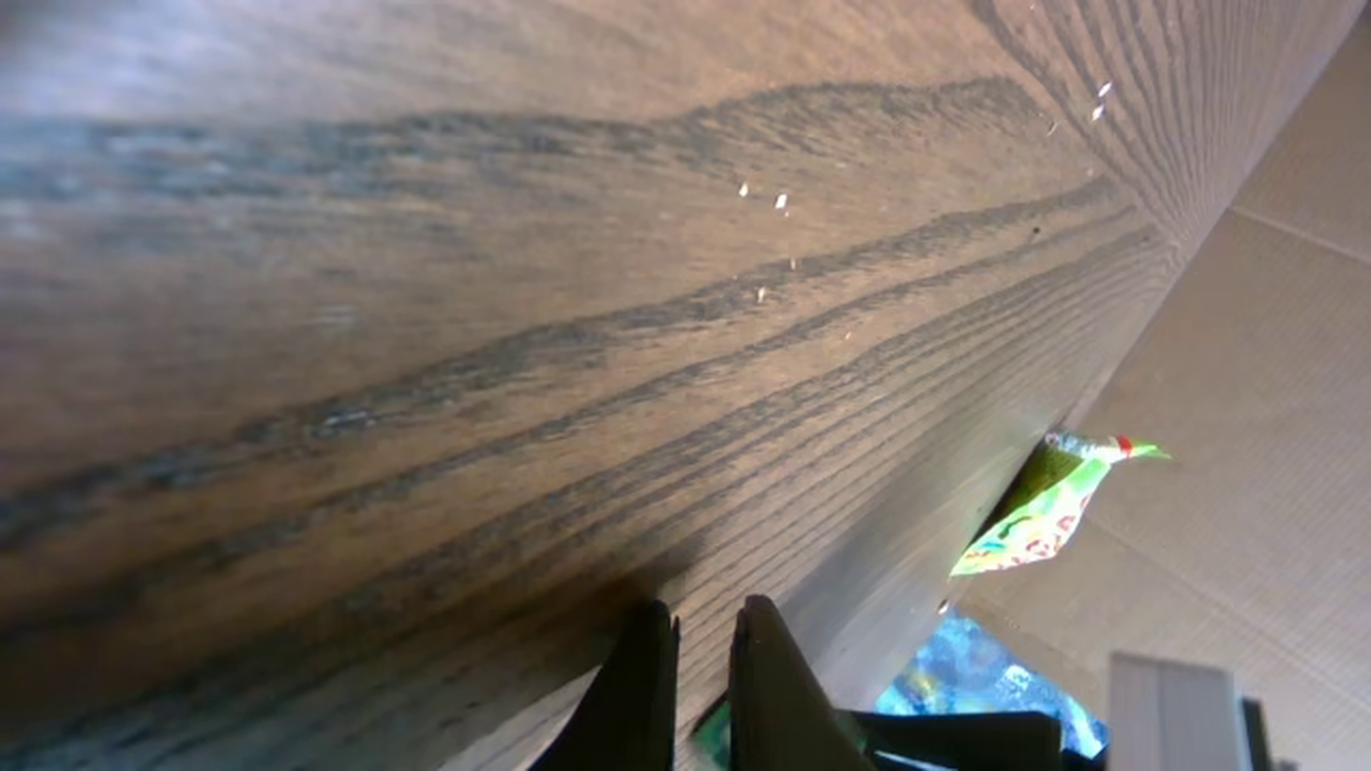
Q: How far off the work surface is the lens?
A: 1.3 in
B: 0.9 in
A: A: 1.3 in
